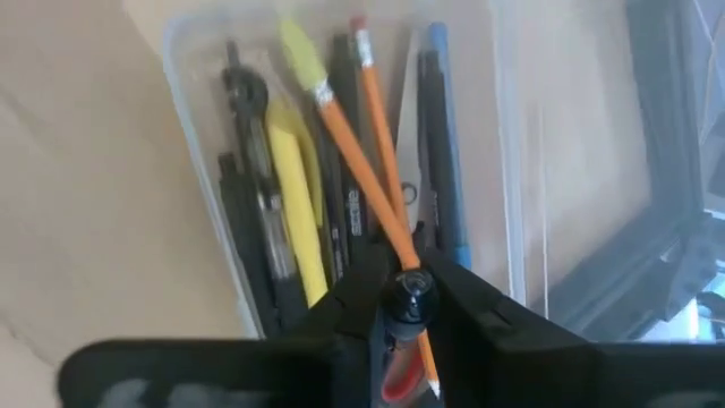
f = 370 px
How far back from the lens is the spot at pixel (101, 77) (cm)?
It's about 11.9 centimetres away.

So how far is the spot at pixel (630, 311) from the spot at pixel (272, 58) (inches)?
Just about 11.0 inches.

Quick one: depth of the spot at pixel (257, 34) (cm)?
Roughly 13.5 centimetres from the viewpoint.

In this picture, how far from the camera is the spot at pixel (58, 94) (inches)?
That's 4.6 inches.

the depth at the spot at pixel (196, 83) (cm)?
Its depth is about 13.0 centimetres.

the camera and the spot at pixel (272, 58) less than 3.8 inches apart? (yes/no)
No

